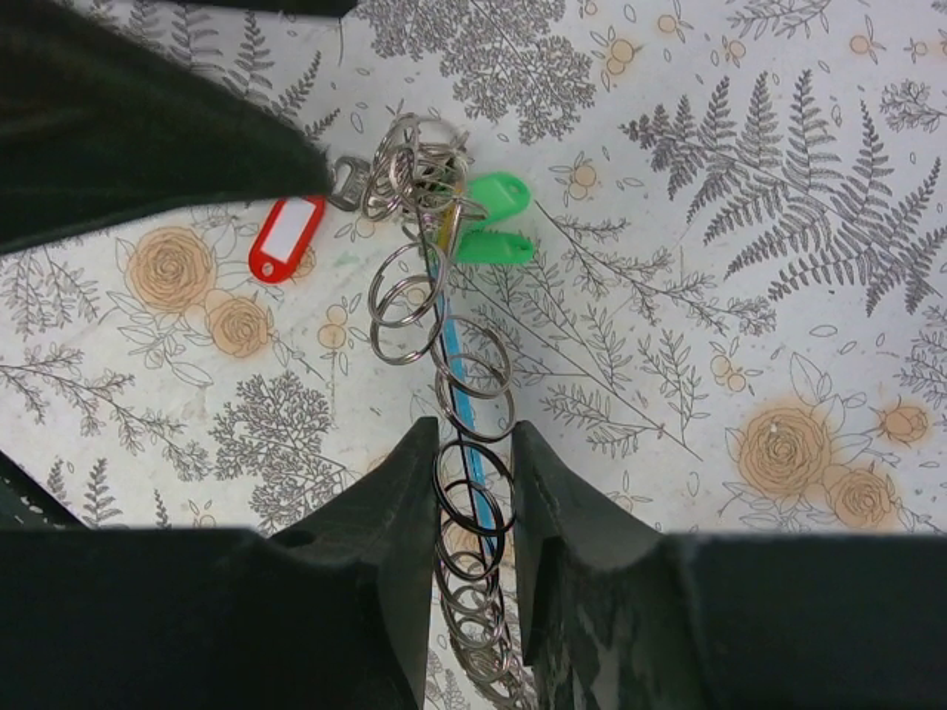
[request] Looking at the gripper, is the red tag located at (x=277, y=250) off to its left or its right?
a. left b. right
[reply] a
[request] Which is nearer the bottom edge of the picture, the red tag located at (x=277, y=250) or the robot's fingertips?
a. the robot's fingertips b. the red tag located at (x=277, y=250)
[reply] a
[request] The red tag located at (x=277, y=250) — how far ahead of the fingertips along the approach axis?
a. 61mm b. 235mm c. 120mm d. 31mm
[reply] c
